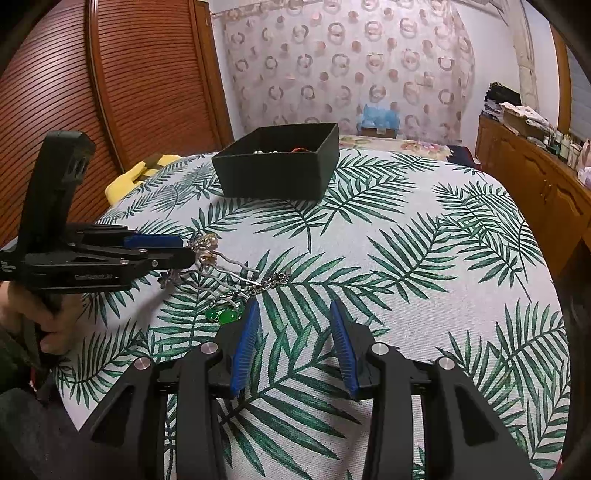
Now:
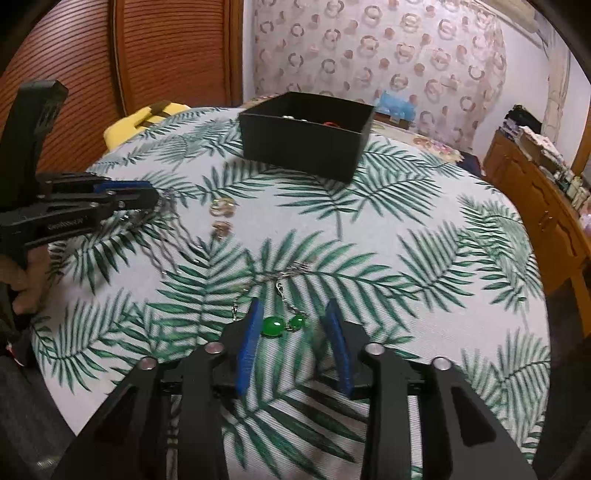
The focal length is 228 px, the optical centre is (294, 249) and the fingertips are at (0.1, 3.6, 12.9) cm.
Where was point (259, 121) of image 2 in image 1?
[230, 161]
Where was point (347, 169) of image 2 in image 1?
[314, 187]
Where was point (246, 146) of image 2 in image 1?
[224, 185]
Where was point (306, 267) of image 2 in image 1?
[280, 280]
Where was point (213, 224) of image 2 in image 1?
[200, 257]
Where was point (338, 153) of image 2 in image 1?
[304, 175]
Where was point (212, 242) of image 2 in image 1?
[200, 272]
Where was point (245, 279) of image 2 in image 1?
[227, 298]
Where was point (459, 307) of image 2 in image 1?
[441, 292]
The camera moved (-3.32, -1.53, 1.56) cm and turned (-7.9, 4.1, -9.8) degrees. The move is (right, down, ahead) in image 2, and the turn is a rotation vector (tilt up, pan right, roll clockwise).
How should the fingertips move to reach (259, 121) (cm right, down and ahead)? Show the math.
Match in image 1: (230, 161)
Lens distortion: large, but it has little effect on this depth
Without the rotation = (230, 161) rotated by (7.9, -4.1, 9.8) degrees = (227, 108)
Parallax in x = 227 - 259 = -32 px
Pixels from centre = 227 - 294 = -67 px
Depth = (focal length * move right - pixels from centre * move ahead) / parallax = (228 * (-3.32) - (-67) * 1.56) / (-32) = (-756.96 - (-104.52)) / (-32) = -652.44 / (-32) = 20.4 cm
Right of the camera: about -3.6 cm
Down from the camera: about -13.0 cm
From the fingertips = (right, down, depth) - fingertips = (-3.6, -13.0, 20.4) - (0.1, 3.6, 12.9) = (-3.7, -16.6, 7.5) cm
Between the fingers? no
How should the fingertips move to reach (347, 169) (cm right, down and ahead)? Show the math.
Match in image 1: (314, 187)
Lens distortion: too large to triangulate
Depth by eye: about 20.3 cm
Right of the camera: about 5.1 cm
Down from the camera: about -7.6 cm
From the fingertips = (right, down, depth) - fingertips = (5.1, -7.6, 20.3) - (0.1, 3.6, 12.9) = (5.0, -11.2, 7.4) cm
Between the fingers? no
